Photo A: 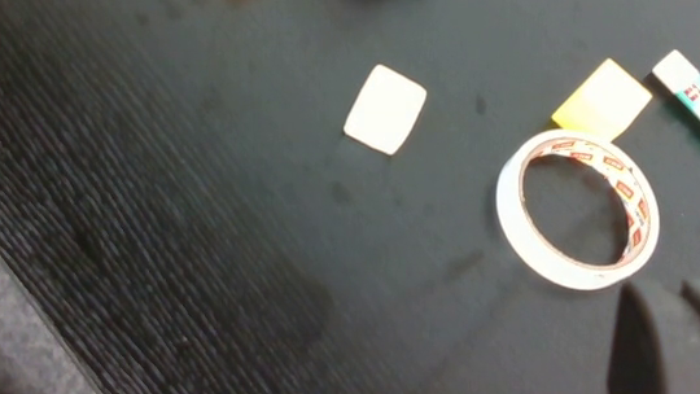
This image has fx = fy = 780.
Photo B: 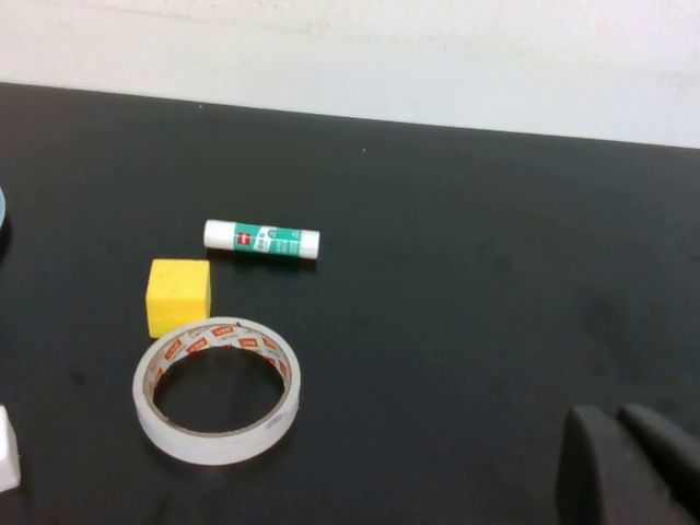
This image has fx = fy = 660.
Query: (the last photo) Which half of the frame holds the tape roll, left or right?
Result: left
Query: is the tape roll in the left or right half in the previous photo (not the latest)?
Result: right
